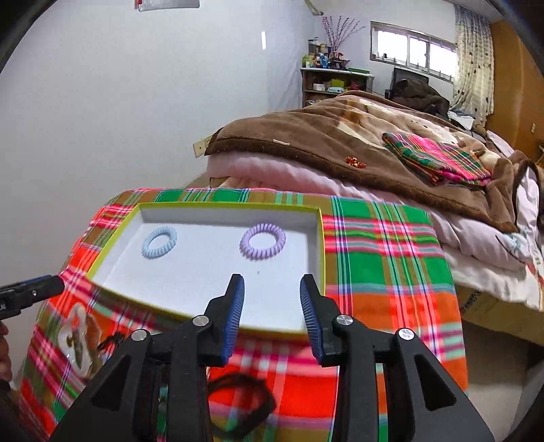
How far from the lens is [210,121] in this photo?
1.130 m

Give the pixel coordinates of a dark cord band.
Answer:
[243,401]

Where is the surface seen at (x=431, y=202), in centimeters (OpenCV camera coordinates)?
(34.3, -5.6, 34.7)

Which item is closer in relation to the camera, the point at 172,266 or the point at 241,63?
the point at 172,266

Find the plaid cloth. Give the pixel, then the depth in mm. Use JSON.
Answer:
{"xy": [381, 238], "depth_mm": 246}

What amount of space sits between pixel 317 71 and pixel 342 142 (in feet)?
6.059

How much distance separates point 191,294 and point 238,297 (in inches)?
5.11

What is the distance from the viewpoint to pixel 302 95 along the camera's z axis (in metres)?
1.916

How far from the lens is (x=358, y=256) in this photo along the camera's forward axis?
228 millimetres

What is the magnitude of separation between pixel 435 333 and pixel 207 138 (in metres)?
1.335

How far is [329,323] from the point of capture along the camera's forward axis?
7.7cm

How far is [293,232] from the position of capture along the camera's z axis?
26.1 cm

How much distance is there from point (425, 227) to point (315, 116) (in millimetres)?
487

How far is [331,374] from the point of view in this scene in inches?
5.54

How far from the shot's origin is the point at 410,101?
1.372 meters

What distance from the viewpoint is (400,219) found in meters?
0.268

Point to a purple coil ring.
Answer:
(262, 240)

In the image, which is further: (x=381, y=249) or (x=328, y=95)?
(x=328, y=95)

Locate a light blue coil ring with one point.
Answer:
(160, 242)

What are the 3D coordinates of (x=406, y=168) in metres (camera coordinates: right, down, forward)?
(0.378, -0.167, 0.477)
